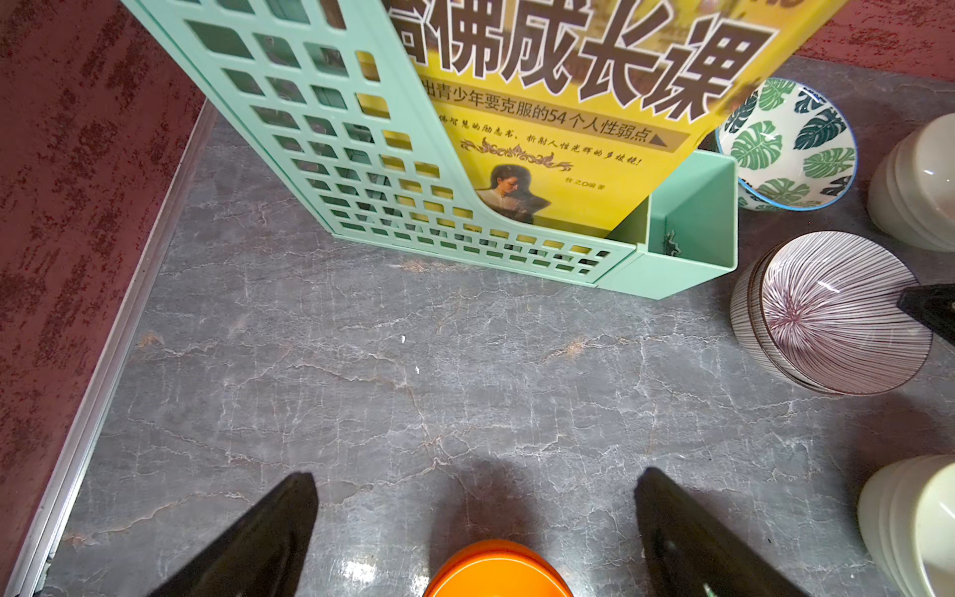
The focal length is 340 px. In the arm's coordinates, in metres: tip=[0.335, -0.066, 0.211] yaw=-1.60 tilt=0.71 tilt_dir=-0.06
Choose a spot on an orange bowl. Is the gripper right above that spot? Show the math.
Orange bowl: pixel (495, 568)
Where the gripper would land: (467, 418)
Gap right in the picture ≈ 0.017 m
Gap up in the picture ≈ -0.081 m
Picture right, in the arm's axes = (cos(yaw), sin(yaw)) = (cos(-1.60), sin(-1.60)) = (-0.029, -1.000)
Picture up, in the arm's axes = (-sin(yaw), cos(yaw)) = (1.000, -0.029)
Move = gap right × picture right + gap up × picture up = 0.017 × (-0.029, -1.000) + (-0.081) × (1.000, -0.029) = (-0.081, -0.015) m
Goal = tip + move = (0.335, -0.066) + (-0.081, -0.015) = (0.254, -0.081) m
Length of the move = √((-0.081)² + (-0.015)²) = 0.082 m
Lined up (within 0.02 m)? 0.082 ≥ 0.02, so no
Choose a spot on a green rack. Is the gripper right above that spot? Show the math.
Green rack: pixel (373, 170)
Where the gripper would land: (467, 418)
Gap right in the picture ≈ -0.059 m
Gap up in the picture ≈ 0.144 m
Picture right, in the arm's axes = (cos(yaw), sin(yaw)) = (cos(-1.60), sin(-1.60)) = (-0.029, -1.000)
Picture up, in the arm's axes = (-sin(yaw), cos(yaw)) = (1.000, -0.029)
Move = gap right × picture right + gap up × picture up = -0.059 × (-0.029, -1.000) + 0.144 × (1.000, -0.029) = (0.146, 0.055) m
Goal = tip + move = (0.335, -0.066) + (0.146, 0.055) = (0.481, -0.011) m
Length of the move = √(0.146² + 0.055²) = 0.156 m
Lined up (within 0.02 m)? 0.156 ≥ 0.02, so no
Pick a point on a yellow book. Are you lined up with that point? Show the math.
Yellow book: pixel (578, 94)
Where the gripper would land: (467, 418)
Gap right in the picture ≈ 0.045 m
Gap up in the picture ≈ 0.139 m
Picture right, in the arm's axes = (cos(yaw), sin(yaw)) = (cos(-1.60), sin(-1.60)) = (-0.029, -1.000)
Picture up, in the arm's axes = (-sin(yaw), cos(yaw)) = (1.000, -0.029)
Move = gap right × picture right + gap up × picture up = 0.045 × (-0.029, -1.000) + 0.139 × (1.000, -0.029) = (0.138, -0.049) m
Goal = tip + move = (0.335, -0.066) + (0.138, -0.049) = (0.473, -0.115) m
Length of the move = √(0.138² + (-0.049)²) = 0.146 m
Lined up (within 0.02 m)? 0.146 ≥ 0.02, so no
